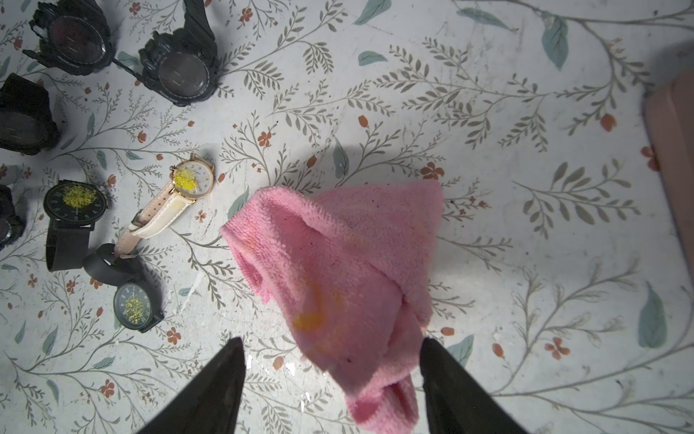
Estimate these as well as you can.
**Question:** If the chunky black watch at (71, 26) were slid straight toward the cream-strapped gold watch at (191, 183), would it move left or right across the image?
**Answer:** Right

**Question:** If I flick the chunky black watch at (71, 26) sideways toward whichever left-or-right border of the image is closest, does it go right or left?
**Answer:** Left

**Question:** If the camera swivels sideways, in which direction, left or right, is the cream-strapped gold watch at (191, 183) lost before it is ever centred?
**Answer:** Right

